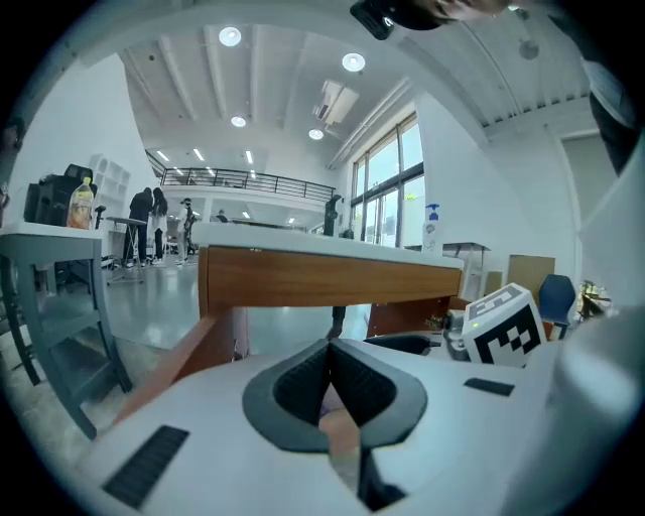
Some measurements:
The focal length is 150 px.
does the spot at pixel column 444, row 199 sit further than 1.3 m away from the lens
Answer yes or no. Yes
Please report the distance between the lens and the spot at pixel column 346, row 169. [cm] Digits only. 559.1
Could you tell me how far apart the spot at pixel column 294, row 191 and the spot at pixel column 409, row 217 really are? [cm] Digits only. 471.3
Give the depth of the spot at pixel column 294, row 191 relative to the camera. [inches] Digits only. 237.7
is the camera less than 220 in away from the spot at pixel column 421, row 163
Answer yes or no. Yes
